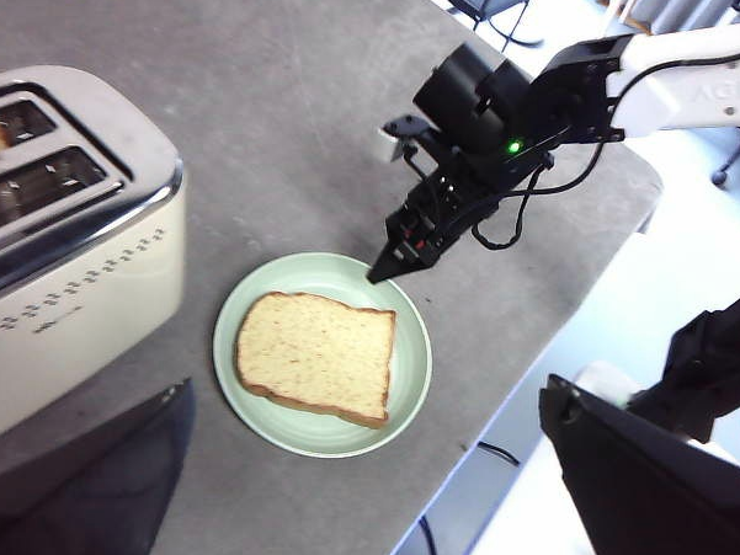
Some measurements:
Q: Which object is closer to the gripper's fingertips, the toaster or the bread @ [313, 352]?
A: The toaster.
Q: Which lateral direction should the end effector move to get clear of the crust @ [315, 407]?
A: Right.
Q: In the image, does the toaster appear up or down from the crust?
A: Up.
